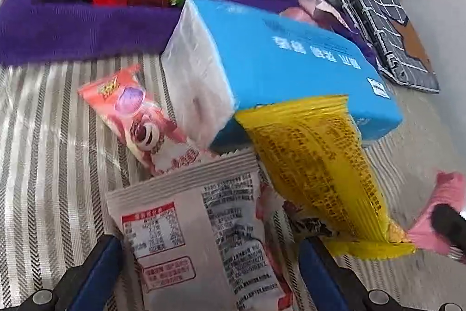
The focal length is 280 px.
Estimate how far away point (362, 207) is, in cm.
9.6
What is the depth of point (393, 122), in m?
0.173
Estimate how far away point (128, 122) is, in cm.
13.4
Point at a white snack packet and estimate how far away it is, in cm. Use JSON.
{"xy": [201, 251], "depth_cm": 10.7}
